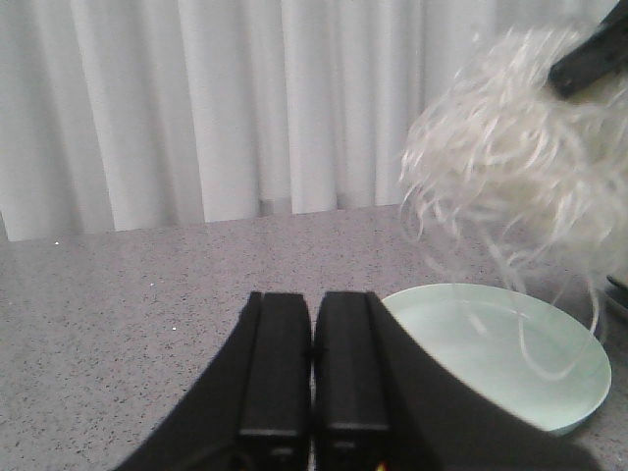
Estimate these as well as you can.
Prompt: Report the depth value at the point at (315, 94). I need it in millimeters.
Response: 684 mm

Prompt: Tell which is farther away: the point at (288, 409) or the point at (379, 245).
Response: the point at (379, 245)

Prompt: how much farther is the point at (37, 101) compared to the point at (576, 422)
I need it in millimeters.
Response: 379 mm

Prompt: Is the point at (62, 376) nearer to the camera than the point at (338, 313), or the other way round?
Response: the point at (338, 313)

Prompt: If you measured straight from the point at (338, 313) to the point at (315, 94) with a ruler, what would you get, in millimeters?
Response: 609 mm

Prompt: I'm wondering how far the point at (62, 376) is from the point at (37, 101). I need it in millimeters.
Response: 434 mm

